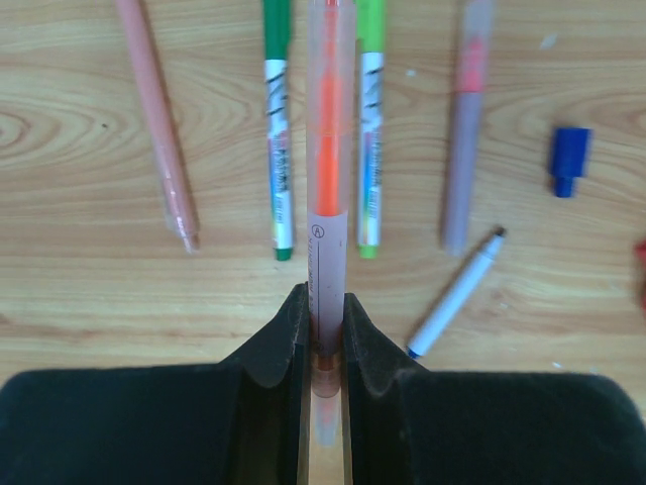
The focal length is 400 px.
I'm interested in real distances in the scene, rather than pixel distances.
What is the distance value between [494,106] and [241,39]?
0.13 metres

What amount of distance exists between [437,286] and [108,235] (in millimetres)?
189

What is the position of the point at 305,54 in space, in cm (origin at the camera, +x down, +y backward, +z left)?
(-9.3, -19.1, 1.2)

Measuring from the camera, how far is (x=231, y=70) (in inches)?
7.70

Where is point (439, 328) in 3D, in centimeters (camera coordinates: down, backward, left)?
(4.6, -21.8, -6.1)

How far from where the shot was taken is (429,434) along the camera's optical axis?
1.22 inches

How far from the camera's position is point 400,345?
232mm

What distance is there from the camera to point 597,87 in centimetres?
18.7

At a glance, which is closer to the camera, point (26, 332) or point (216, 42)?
point (216, 42)

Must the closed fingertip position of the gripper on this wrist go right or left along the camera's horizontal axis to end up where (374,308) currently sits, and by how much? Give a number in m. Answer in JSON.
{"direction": "right", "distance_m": 0.027}

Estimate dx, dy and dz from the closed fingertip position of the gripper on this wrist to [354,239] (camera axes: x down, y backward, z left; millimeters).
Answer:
(-22, -66, -15)

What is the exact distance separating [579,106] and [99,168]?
0.821 ft

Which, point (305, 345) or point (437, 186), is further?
point (437, 186)

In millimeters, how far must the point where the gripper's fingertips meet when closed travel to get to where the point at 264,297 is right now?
88

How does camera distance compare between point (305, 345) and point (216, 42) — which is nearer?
point (305, 345)

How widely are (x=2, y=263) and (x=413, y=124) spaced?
252 millimetres

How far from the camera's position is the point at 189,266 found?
0.743 feet

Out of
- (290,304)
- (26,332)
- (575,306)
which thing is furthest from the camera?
(26,332)

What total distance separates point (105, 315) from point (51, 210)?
0.225 feet

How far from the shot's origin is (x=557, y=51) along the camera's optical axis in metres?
0.18

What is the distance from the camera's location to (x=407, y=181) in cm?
20.5

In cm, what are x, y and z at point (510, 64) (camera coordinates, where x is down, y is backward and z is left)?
(-8.7, -18.6, -8.6)

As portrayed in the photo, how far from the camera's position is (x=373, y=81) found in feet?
0.61

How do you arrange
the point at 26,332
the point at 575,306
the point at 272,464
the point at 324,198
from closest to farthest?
the point at 272,464 < the point at 324,198 < the point at 575,306 < the point at 26,332

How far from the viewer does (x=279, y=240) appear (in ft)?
0.68

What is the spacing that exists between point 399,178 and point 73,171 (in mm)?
178

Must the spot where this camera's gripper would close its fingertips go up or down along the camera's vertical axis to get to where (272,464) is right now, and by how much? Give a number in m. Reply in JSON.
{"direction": "down", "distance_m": 0.017}
